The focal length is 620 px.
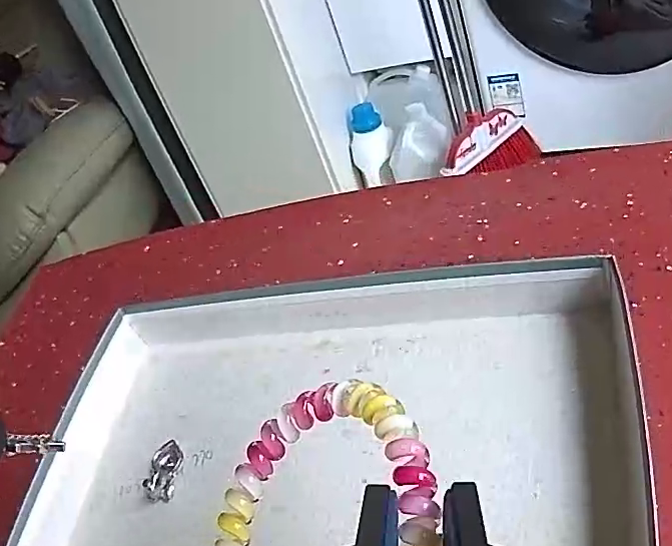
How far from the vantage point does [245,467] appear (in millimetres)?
154

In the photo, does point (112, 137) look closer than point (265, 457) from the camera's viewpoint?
No

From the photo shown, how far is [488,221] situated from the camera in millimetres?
373

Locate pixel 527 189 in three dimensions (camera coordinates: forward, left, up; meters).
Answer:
(0.386, -0.123, 0.056)

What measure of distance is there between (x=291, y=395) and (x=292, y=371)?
1.6cm

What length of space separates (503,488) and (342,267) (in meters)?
0.187

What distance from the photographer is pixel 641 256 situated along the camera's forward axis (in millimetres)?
308

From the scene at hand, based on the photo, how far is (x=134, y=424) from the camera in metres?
0.340

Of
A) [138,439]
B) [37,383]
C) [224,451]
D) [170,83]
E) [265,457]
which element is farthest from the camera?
[170,83]

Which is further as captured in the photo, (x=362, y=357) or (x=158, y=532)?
(x=362, y=357)

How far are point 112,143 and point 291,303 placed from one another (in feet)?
2.940

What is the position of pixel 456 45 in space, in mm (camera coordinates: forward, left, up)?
(993, -194, 394)

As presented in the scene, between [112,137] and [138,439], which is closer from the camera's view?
[138,439]

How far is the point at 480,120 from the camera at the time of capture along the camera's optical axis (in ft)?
3.607

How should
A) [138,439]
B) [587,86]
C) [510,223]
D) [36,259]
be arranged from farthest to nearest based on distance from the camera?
[587,86] → [36,259] → [510,223] → [138,439]

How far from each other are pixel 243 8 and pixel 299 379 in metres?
0.785

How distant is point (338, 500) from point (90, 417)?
164 mm

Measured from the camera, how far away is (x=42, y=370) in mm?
427

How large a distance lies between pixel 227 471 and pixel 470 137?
0.914m

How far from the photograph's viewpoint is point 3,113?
106.0cm

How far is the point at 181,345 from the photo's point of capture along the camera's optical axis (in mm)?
374

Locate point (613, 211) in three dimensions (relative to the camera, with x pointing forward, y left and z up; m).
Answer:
(0.342, -0.164, 0.040)

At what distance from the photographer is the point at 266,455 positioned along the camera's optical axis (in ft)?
0.510
